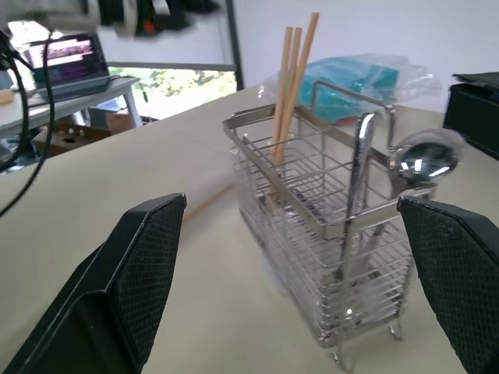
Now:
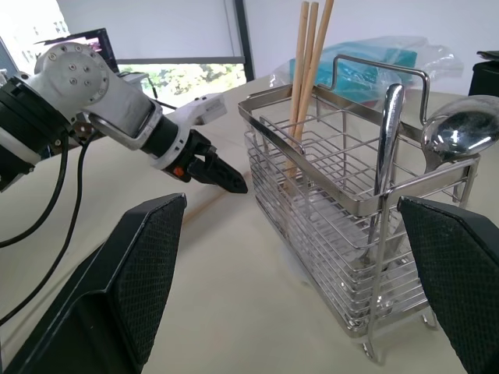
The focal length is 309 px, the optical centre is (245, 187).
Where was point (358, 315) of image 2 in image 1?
[328, 327]
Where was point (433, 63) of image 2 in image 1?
[413, 81]
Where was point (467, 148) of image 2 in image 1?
[427, 177]
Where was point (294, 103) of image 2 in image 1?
[276, 122]
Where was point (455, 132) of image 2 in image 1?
[417, 161]
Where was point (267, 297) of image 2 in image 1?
[246, 307]
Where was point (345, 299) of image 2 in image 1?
[316, 312]
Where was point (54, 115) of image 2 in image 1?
moved
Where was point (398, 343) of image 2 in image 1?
[366, 353]
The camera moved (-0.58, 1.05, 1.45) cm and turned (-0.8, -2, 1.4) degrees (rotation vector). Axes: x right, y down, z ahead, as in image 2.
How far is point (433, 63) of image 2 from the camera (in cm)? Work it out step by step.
Same point in image 1: (413, 81)
Lens distortion: small
With the camera's turn undone = (413, 81) rotated by (0.8, 2, -1.4) degrees = (425, 70)
Disparity in x = 425 - 433 = -8 px, too small to triangulate
Depth: about 60.4 cm
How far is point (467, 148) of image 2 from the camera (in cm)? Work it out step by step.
Same point in image 1: (427, 177)
Lens distortion: small
With the camera's turn undone = (427, 177) rotated by (0.8, 2, -1.4) degrees = (442, 168)
Disparity in x = 442 - 467 = -25 px
Pixels from centre = 442 - 245 = 197 px
Depth = (focal length * move right - pixels from centre * move ahead) / disparity = (309 * (-0.58) - 197 * 1.45) / (-25) = (-179.22 - 285.65) / (-25) = -464.87 / (-25) = 18.6 cm
